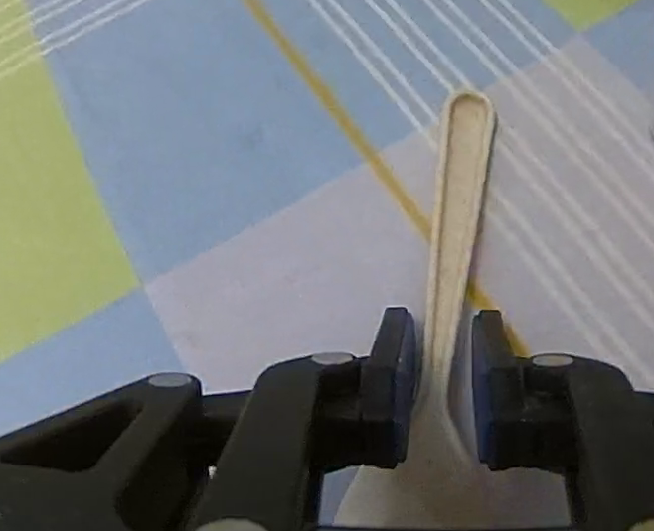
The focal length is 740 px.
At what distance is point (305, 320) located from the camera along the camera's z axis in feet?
0.585

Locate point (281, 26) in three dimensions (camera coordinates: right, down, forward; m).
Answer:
(-0.015, -0.072, 0.218)

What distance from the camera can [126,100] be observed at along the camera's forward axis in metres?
0.213

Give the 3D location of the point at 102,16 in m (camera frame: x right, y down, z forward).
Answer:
(-0.077, -0.080, 0.230)

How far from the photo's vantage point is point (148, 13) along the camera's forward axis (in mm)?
228

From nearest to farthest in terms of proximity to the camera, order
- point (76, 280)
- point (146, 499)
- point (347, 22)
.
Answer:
point (146, 499) < point (76, 280) < point (347, 22)

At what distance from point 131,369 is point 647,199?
0.137 meters

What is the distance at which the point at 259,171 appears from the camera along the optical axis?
0.647 feet

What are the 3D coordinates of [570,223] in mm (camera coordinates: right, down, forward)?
(60, -10, 178)

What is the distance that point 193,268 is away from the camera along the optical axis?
0.188 meters

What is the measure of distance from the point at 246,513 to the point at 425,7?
0.180 meters

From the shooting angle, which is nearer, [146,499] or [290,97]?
[146,499]

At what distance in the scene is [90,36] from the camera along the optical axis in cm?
22.7

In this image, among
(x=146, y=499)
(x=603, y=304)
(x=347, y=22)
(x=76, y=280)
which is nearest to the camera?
(x=146, y=499)

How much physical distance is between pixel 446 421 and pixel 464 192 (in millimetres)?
59

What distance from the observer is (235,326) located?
18.0cm

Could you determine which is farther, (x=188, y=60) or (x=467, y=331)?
(x=188, y=60)

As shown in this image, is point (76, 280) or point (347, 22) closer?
point (76, 280)

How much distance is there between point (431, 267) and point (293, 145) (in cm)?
5.3

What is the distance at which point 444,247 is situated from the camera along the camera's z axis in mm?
178

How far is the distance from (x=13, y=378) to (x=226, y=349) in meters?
0.059

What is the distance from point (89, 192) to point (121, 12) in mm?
68

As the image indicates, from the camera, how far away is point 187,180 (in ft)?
0.654
